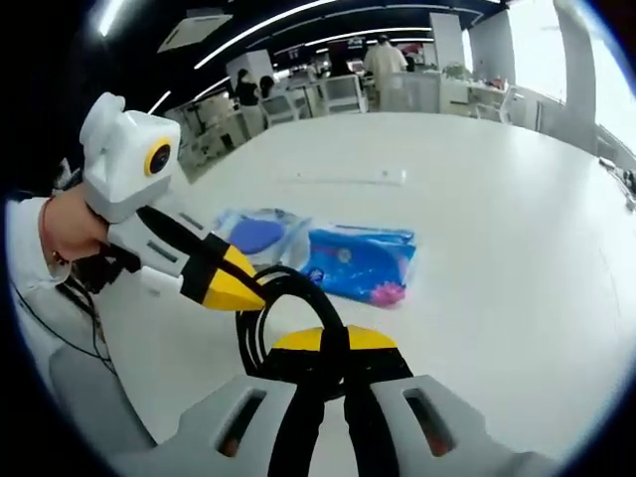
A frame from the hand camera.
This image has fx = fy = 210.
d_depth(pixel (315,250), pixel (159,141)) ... 17.0 cm
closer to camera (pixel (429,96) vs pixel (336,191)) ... pixel (336,191)
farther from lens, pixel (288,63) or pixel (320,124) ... pixel (288,63)
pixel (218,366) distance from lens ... 18.3 cm
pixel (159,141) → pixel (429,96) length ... 150.5 cm
